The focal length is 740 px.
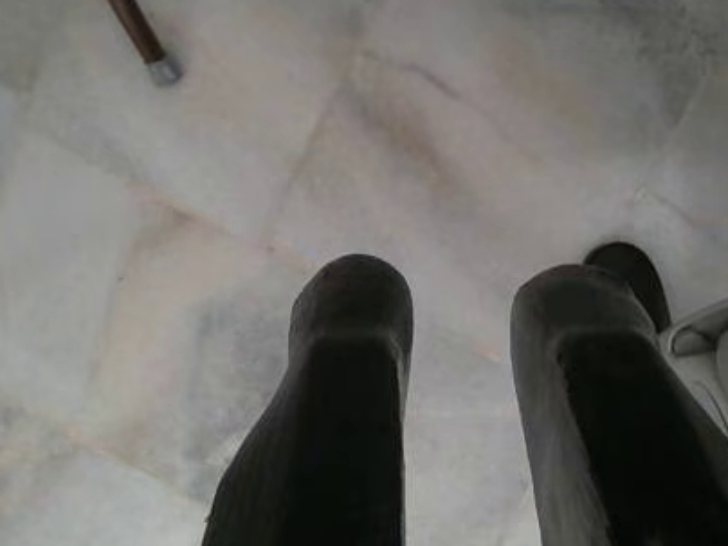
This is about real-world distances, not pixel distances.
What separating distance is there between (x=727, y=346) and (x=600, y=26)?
35.1 centimetres

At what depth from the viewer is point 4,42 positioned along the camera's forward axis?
0.707 metres

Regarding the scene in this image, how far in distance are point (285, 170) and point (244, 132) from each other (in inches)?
2.01

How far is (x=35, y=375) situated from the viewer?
0.727 m

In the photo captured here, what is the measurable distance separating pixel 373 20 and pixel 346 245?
19.5 centimetres

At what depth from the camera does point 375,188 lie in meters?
0.638

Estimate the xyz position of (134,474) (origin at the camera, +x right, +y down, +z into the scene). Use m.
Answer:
(-0.218, 0.192, 0.714)

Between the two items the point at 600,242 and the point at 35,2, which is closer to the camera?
the point at 600,242

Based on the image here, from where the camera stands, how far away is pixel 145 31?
2.048 ft

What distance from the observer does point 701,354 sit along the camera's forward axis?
0.389 metres

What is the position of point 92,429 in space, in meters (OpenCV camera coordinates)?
(-0.258, 0.150, 0.719)

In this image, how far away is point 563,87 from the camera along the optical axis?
601 mm

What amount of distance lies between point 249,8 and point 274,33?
0.032m

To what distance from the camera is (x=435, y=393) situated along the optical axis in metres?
0.645

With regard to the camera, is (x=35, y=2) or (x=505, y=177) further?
(x=35, y=2)

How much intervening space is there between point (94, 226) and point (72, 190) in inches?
1.57

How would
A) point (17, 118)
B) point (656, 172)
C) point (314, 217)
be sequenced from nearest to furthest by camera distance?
point (656, 172) < point (314, 217) < point (17, 118)

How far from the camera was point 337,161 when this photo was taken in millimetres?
643

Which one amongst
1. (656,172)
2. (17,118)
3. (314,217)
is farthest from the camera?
(17,118)

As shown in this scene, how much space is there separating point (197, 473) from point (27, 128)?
0.361m

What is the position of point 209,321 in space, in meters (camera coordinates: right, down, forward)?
(-0.141, 0.045, 0.684)

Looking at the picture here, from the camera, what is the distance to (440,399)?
644 millimetres

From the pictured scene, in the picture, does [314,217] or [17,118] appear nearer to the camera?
[314,217]
